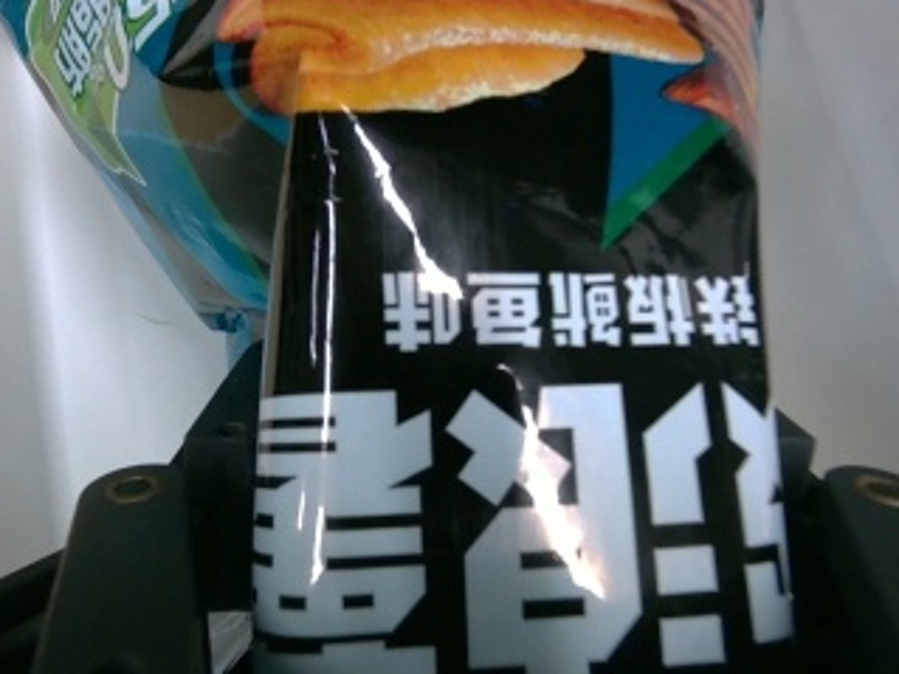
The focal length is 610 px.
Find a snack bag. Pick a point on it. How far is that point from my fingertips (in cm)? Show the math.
Where the fingertips would meet: pixel (461, 382), depth ≈ 11.2 cm
Snack bag: pixel (519, 523), depth ≈ 6.0 cm
Forward = object depth - fingertip depth = 6.0 - 11.2 = -5.2 cm
Right of the fingertips ≈ 0.2 cm
Down from the fingertips ≈ 1.0 cm
Total distance = √(forward² + right² + down²) = √((-5.2)² + 0.2² + 1.0²) = 5.3 cm
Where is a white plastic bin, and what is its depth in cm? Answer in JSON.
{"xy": [63, 365], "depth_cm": 14.7}
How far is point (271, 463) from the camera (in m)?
0.061
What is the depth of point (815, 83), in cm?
13.6
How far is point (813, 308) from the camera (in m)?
0.145
